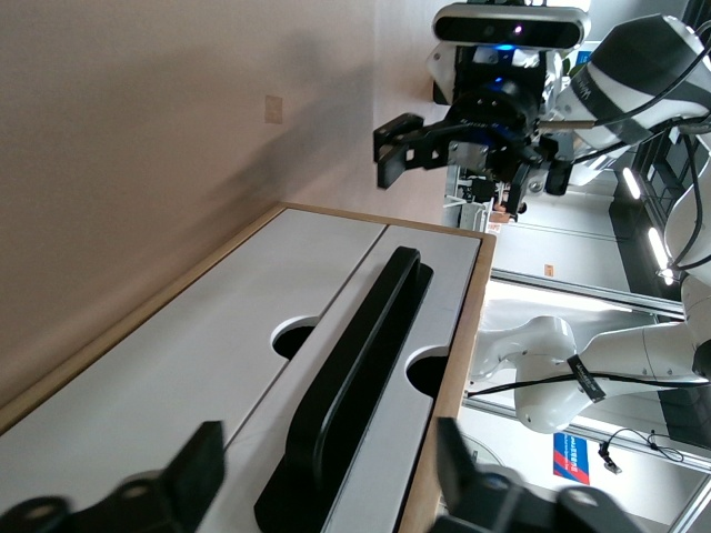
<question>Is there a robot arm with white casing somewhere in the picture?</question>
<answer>Yes, there is.</answer>
<question>Need the closer of the handle at 356,366 and pixel 298,307 to the camera.</question>
<answer>handle at 356,366</answer>
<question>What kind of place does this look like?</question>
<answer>A robotics lab or workshop</answer>
<question>Report the depth value at pixel 250,341. Use cm.</question>
<answer>25.5</answer>
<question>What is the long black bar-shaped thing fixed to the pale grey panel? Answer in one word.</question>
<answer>Handle</answer>
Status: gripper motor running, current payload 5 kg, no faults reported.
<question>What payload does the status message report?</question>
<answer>The status message reports a payload of 5 kg.</answer>
